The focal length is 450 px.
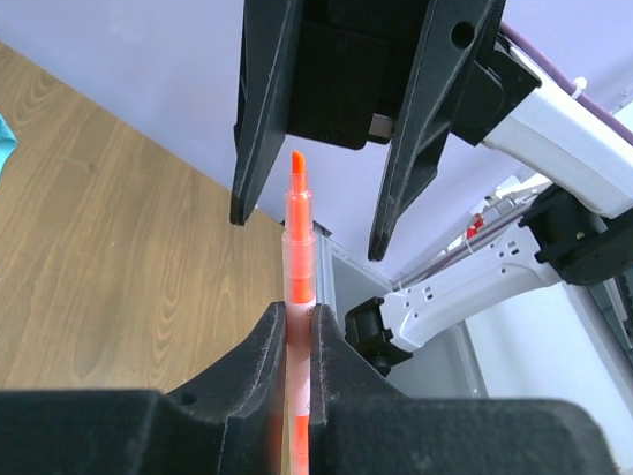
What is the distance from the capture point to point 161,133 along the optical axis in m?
0.70

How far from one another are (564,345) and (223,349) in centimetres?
187.5

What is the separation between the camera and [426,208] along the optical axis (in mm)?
846

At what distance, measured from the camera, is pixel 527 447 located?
3.0 cm

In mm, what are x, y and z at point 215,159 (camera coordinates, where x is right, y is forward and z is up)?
(-165, 741, 126)

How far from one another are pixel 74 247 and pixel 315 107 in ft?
1.22

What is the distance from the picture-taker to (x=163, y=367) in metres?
0.46

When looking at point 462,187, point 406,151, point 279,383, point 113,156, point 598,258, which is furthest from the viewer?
point 462,187

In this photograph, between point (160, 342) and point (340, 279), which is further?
point (340, 279)

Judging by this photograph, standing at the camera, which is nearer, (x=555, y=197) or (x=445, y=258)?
(x=555, y=197)

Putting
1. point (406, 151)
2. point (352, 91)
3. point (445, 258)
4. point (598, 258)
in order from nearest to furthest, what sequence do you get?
point (406, 151), point (352, 91), point (598, 258), point (445, 258)

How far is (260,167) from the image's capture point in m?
0.15

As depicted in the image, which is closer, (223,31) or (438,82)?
(438,82)

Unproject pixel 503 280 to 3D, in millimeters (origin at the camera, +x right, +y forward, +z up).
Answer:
(201, 481, -47)

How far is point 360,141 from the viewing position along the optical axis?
20.8cm

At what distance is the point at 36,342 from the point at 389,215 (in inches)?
14.71

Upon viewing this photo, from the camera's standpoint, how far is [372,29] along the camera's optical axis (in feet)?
0.58

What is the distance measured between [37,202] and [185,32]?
0.29 metres

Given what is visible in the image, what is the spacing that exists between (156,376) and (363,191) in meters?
0.49

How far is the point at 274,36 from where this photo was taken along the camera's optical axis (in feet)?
0.49

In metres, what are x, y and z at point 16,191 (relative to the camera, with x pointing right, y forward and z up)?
(-0.301, 0.453, 0.046)

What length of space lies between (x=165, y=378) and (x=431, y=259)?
0.62m

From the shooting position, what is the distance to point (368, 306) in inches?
22.84
